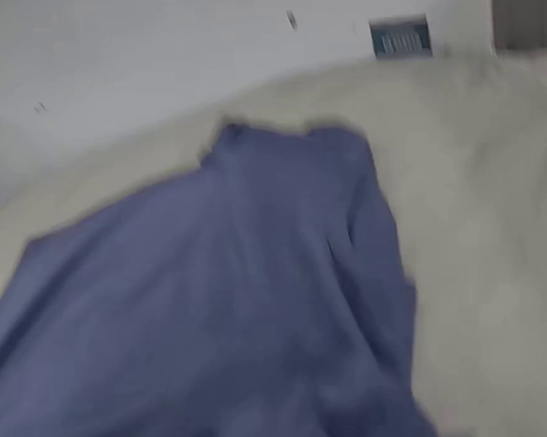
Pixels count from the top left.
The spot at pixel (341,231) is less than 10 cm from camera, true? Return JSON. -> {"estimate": false}
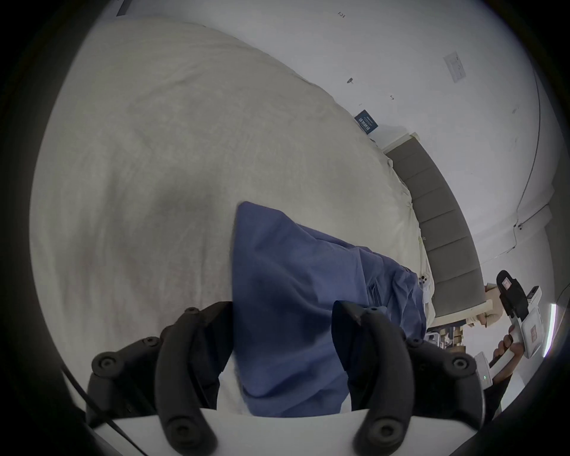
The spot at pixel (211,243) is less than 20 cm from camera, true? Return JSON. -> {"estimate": true}
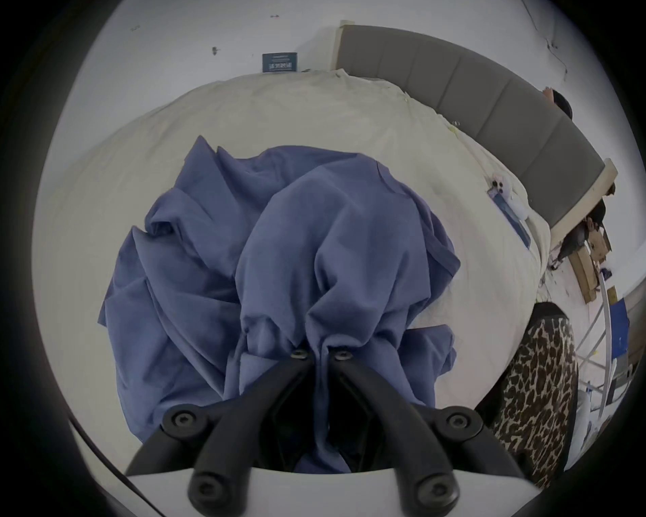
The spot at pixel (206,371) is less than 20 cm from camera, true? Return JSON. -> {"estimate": true}
